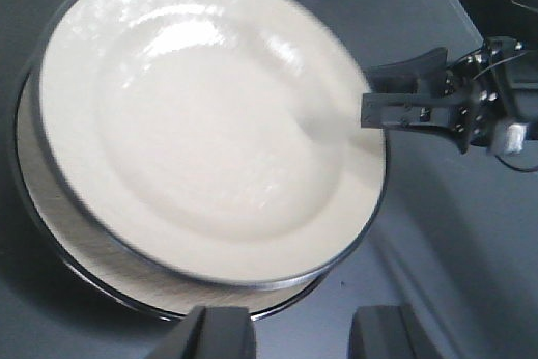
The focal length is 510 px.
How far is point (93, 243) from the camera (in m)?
0.269
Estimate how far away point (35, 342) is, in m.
0.294
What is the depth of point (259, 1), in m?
0.357
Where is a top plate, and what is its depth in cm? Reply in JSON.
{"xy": [196, 127], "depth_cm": 34.0}
